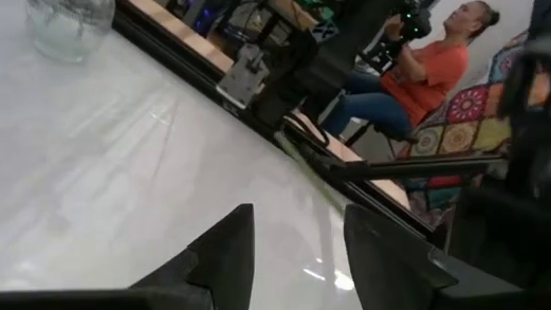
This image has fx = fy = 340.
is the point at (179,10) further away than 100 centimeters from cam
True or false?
true

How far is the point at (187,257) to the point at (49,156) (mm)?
I get 250 millimeters.

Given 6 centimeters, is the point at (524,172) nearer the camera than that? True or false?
false

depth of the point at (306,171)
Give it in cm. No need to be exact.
Roughly 51 centimeters from the viewpoint.

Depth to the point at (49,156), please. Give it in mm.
The point at (49,156) sits about 262 millimeters away.

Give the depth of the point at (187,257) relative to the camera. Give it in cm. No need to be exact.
It's 7 centimeters away.

